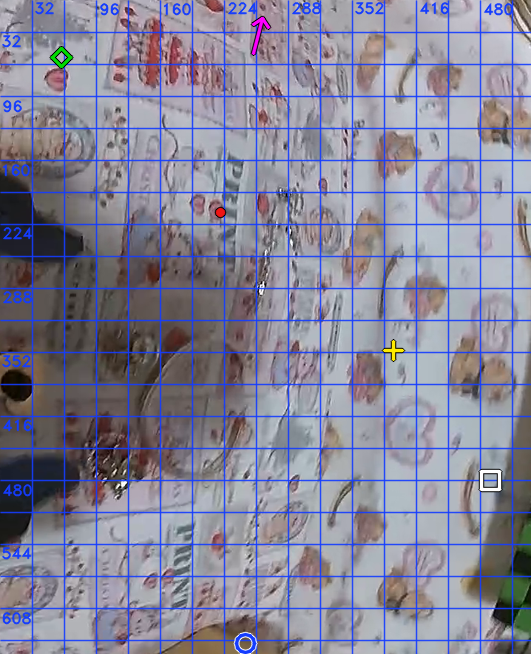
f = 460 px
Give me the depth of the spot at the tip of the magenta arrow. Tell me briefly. 8.5 in.
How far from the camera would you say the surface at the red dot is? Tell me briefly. Estimated at 7.7 in.
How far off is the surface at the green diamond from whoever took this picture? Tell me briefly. 5.4 in, roughly.
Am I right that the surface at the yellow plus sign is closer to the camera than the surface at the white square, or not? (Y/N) N
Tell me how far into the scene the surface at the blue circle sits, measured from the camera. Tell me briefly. It's about 8.8 in away.
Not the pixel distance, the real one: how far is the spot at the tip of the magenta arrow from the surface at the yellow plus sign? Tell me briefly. roughly 7.9 in
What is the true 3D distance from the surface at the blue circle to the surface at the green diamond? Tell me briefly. My estimate is 12.2 in.
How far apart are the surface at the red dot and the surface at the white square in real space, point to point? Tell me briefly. Just about 7.2 in.
